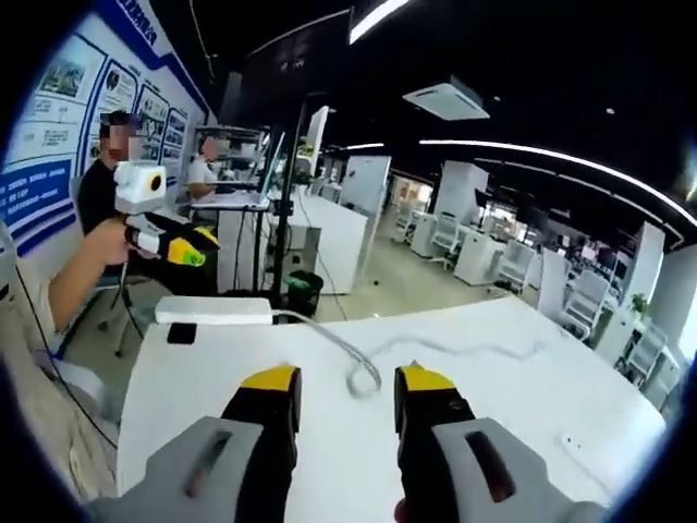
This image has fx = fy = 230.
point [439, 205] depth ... 5.30 m.
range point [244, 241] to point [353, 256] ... 0.95 m.
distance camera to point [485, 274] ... 3.18 m.
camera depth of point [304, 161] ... 3.01 m.
